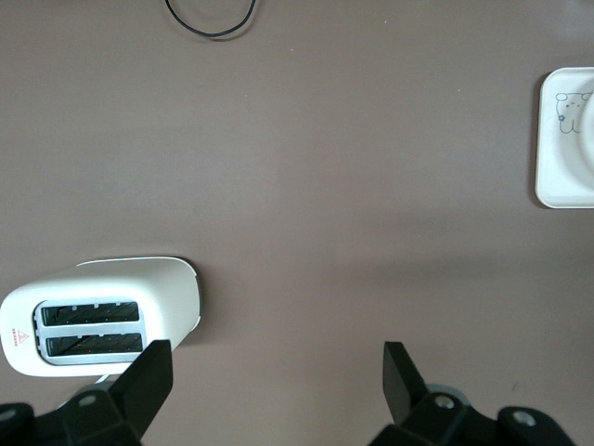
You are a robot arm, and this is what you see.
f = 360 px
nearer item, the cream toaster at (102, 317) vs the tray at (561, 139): the cream toaster
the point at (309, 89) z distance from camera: 0.588 m
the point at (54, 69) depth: 0.595 m
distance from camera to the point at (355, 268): 0.610 m
